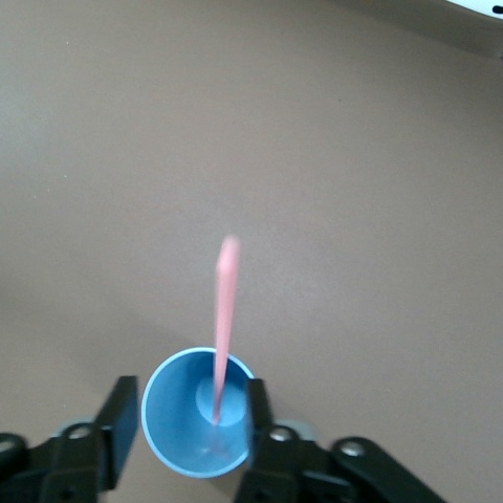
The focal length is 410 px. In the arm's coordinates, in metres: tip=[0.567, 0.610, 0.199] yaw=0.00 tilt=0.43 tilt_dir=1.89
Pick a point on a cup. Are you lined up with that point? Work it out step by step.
Cup: pixel (197, 447)
Where the gripper would land: (240, 386)
Offset right in the image ~ -0.027 m
Offset up in the image ~ -0.041 m
Image right, in the arm's axes = (cos(yaw), sin(yaw)) = (cos(0.00), sin(0.00)) = (1.000, 0.000)
Image up, in the arm's axes = (-sin(yaw), cos(yaw)) = (0.000, 1.000)
Move = offset right * image right + offset up * image up = -0.027 * (1.000, 0.000) + (-0.041) * (0.000, 1.000) = (-0.027, -0.041) m
Target = tip + move = (0.567, 0.610) + (-0.027, -0.041) = (0.540, 0.569) m
Distance to move = sqrt((-0.027)**2 + (-0.041)**2) = 0.049 m
Lined up (within 0.02 m)? 0.049 >= 0.02, so no
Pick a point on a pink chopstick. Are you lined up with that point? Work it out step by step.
Pink chopstick: pixel (222, 337)
Where the gripper would land: (240, 386)
Offset right in the image ~ -0.006 m
Offset up in the image ~ 0.036 m
Image right, in the arm's axes = (cos(yaw), sin(yaw)) = (cos(0.00), sin(0.00)) = (1.000, 0.000)
Image up, in the arm's axes = (-sin(yaw), cos(yaw)) = (0.000, 1.000)
Move = offset right * image right + offset up * image up = -0.006 * (1.000, 0.000) + 0.036 * (0.000, 1.000) = (-0.006, 0.036) m
Target = tip + move = (0.567, 0.610) + (-0.006, 0.036) = (0.561, 0.646) m
Distance to move = sqrt((-0.006)**2 + 0.036**2) = 0.036 m
Lined up (within 0.02 m)? 0.036 >= 0.02, so no
